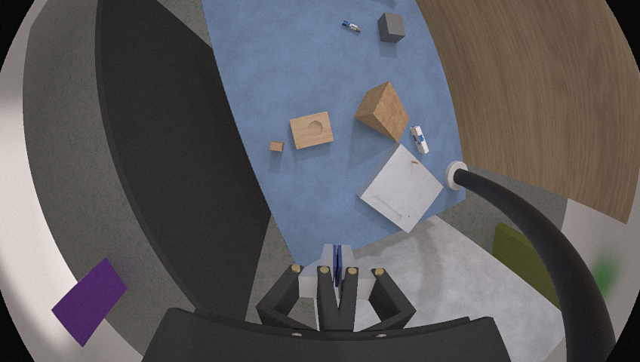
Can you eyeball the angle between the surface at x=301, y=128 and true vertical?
~90 deg.
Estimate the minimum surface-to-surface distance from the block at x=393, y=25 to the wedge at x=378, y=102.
~153 mm.
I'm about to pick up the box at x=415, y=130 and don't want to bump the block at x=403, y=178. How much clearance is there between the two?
~30 mm.
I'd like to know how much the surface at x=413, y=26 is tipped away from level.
~0 deg.
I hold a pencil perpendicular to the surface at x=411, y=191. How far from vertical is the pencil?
~0 deg.
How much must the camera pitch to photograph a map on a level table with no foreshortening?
~15 deg.
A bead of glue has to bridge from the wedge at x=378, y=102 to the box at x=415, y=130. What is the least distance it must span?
~13 mm.
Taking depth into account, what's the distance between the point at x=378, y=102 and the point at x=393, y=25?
~246 mm.
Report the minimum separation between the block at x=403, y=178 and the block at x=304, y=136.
~136 mm.
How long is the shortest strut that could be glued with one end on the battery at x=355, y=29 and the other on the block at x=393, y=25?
~51 mm.
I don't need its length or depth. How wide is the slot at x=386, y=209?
~24 mm.
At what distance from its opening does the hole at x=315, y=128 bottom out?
~8 mm.
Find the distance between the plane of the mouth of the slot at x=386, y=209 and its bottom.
~6 mm.
